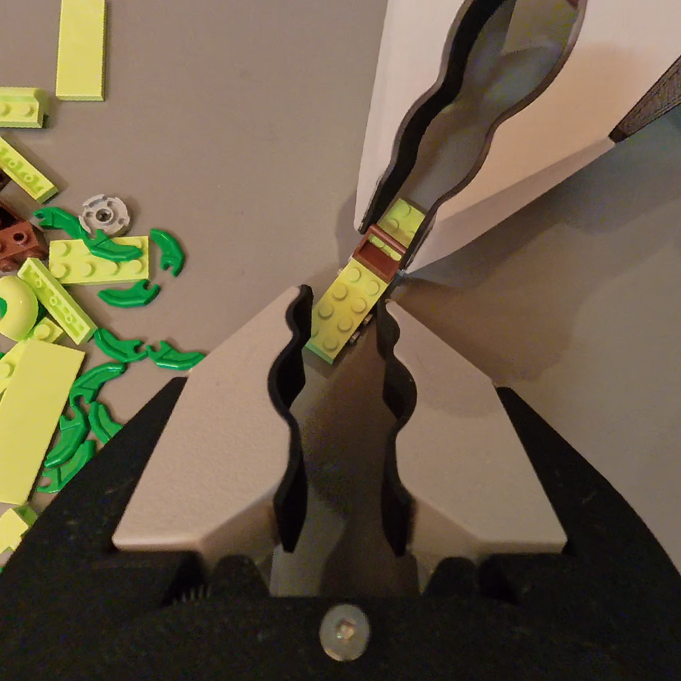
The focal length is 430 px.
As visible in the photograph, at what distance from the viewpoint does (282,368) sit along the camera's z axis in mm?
102

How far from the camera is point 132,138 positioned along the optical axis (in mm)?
165

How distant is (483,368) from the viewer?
0.156 m

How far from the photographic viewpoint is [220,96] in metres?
0.173

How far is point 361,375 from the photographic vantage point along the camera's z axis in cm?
15.1

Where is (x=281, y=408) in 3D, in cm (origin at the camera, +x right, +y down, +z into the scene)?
(-1.2, 1.4, 8.9)

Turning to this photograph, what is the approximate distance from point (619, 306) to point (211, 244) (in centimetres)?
16.0

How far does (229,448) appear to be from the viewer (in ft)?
0.259

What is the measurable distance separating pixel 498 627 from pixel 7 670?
58mm

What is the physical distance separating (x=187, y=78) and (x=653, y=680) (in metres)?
0.215

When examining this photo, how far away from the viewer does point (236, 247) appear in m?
0.158

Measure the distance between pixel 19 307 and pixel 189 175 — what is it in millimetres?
73

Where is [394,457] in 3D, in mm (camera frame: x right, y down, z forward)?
(10, 22, 78)

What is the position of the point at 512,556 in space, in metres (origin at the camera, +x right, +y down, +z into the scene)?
(0.025, 0.032, 0.062)

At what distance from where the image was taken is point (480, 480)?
72 mm

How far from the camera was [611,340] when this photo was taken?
162mm

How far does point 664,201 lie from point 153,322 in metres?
0.213
